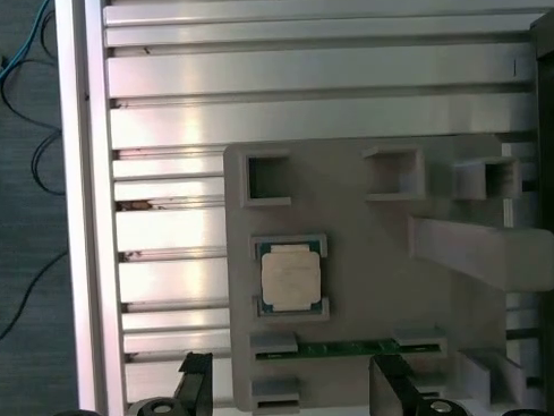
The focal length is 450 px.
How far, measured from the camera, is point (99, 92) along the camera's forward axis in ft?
1.111

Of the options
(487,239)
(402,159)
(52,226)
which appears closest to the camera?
(487,239)

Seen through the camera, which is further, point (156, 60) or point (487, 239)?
point (156, 60)

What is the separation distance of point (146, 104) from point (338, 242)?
18.2 centimetres

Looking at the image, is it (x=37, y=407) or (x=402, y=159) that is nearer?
(x=402, y=159)

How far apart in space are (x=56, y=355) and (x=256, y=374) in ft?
3.369

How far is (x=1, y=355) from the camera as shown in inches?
45.61

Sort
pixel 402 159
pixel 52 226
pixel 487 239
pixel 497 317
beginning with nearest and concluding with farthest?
pixel 487 239
pixel 402 159
pixel 497 317
pixel 52 226

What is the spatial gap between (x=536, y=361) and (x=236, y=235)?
0.263 m

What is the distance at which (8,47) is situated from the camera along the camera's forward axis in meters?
1.120

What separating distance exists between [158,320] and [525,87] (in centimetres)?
34.6

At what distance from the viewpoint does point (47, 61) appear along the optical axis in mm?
1124

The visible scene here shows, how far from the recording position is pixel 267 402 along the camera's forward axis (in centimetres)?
33.4

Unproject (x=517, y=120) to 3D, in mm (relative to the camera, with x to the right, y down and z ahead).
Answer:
(192, -70, 358)

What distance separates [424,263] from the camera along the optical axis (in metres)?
0.353

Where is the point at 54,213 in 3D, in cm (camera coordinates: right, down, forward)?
(-57.8, 1.5, 114.7)

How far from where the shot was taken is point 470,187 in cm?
32.5

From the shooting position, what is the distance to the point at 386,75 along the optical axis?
35.1 centimetres

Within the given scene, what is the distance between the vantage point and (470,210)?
35.4 cm

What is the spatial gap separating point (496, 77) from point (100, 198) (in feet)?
1.070

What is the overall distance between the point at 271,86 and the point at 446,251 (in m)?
0.176

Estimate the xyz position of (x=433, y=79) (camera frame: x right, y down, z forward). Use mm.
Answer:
(123, -101, 353)

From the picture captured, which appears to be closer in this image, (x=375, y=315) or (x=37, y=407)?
(x=375, y=315)
